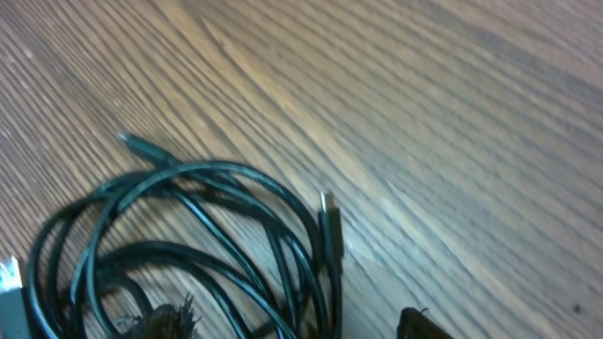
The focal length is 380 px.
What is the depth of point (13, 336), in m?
0.16
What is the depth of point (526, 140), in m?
0.18
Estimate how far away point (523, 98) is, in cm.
18.8
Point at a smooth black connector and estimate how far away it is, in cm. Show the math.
Position in the image: (16, 323)
Endpoints: (1, 332), (34, 324)
Apparent size = sqrt((34 - 1)^2 + (332 - 324)^2) = 34 px
Actual size ≈ 1.5 cm
Depth = focal length * actual size / apparent size = 380 * 1.5 / 34 = 16.8 cm
